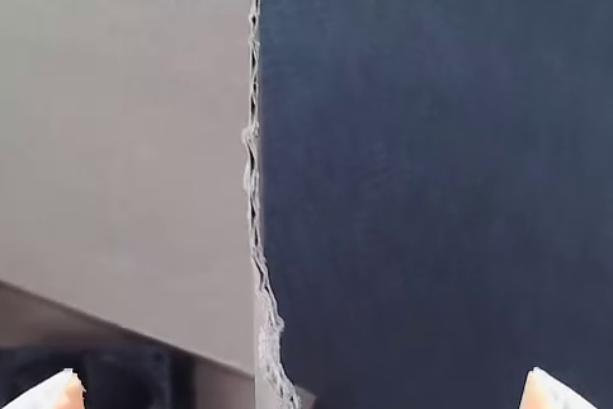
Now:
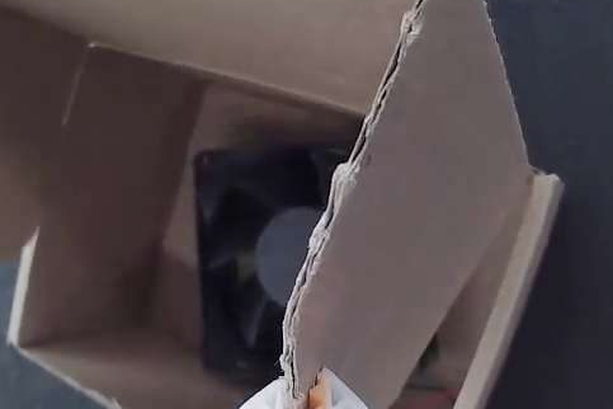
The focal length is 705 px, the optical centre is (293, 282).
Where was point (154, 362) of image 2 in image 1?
out of view
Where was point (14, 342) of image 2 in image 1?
out of view
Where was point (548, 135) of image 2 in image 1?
[297, 333]
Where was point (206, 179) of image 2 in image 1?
out of view
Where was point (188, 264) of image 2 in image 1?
out of view
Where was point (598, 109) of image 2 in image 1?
[347, 304]
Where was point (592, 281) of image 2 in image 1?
out of view
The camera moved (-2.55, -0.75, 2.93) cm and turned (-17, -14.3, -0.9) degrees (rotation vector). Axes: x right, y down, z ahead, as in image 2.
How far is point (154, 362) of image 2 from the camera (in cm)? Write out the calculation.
Match in image 1: out of view, so can't triangulate
Depth by eye ≈ 29.0 cm
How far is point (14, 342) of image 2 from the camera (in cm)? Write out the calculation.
Match in image 1: out of view, so can't triangulate
Depth by eye ≈ 25.5 cm
